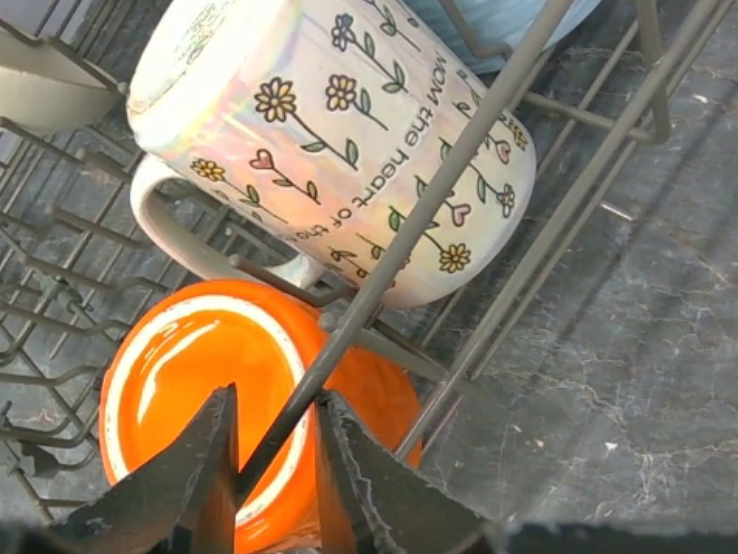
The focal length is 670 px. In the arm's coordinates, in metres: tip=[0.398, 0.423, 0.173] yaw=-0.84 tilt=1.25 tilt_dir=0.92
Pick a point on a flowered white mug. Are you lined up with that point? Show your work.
Flowered white mug: pixel (338, 107)
Going straight down, the gripper lands at: (292, 407)
Offset right in the image ≈ 0.008 m
Offset up in the image ≈ 0.087 m
Image right, in the arm's axes = (cos(yaw), sin(yaw)) = (cos(-0.84), sin(-0.84)) = (0.667, -0.745)
Image up, in the arm's axes = (-sin(yaw), cos(yaw)) = (0.745, 0.667)
Move = offset right × image right + offset up × image up = 0.008 × (0.667, -0.745) + 0.087 × (0.745, 0.667) = (0.070, 0.052) m
Target = tip + move = (0.398, 0.423) + (0.070, 0.052) = (0.468, 0.475) m
Length of the move = √(0.070² + 0.052²) = 0.087 m
Lined up (within 0.02 m)? 0.087 ≥ 0.02, so no
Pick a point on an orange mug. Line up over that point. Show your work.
Orange mug: pixel (175, 371)
Going straight down, the gripper lands at: (292, 407)
Offset right in the image ≈ -0.053 m
Offset up in the image ≈ 0.020 m
Image right, in the arm's axes = (cos(yaw), sin(yaw)) = (cos(-0.84), sin(-0.84)) = (0.667, -0.745)
Image up, in the arm's axes = (-sin(yaw), cos(yaw)) = (0.745, 0.667)
Move = offset right × image right + offset up × image up = -0.053 × (0.667, -0.745) + 0.020 × (0.745, 0.667) = (-0.020, 0.053) m
Target = tip + move = (0.398, 0.423) + (-0.020, 0.053) = (0.378, 0.476) m
Length of the move = √((-0.020)² + 0.053²) = 0.057 m
Lined up before moving (within 0.02 m)? 0.057 ≥ 0.02, so no
